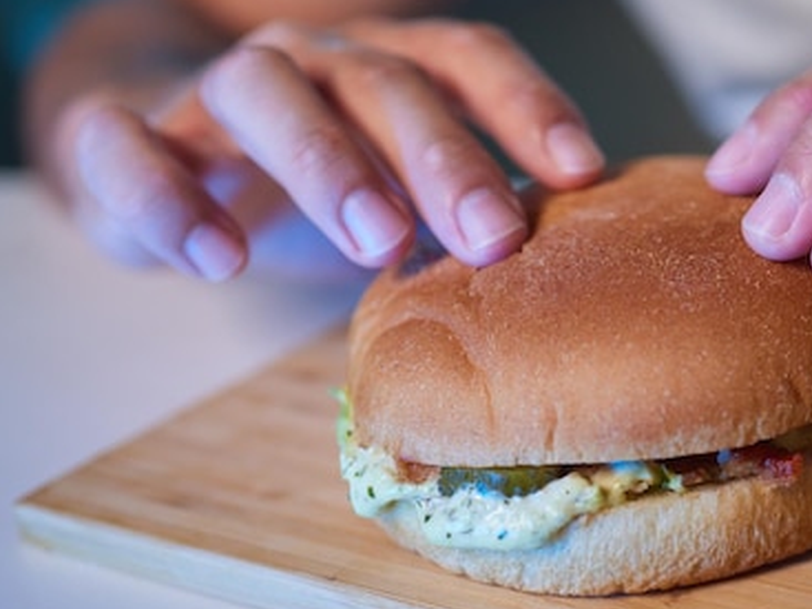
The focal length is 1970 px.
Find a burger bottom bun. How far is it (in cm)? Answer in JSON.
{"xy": [686, 528], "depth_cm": 38.6}
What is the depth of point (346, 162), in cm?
43.5
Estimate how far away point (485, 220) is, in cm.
40.7
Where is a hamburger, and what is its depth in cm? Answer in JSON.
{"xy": [622, 397], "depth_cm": 37.2}
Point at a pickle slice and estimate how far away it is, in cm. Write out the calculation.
Pixel: (496, 479)
Endpoints: (439, 481), (563, 475)
Apparent span = sqrt((563 - 439)**2 + (481 - 475)**2) = 124 px
Real span ~ 2.4 cm
Depth = focal length * real span / apparent span = 1970 * 2.4 / 124 = 38.1 cm
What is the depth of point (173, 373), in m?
0.53
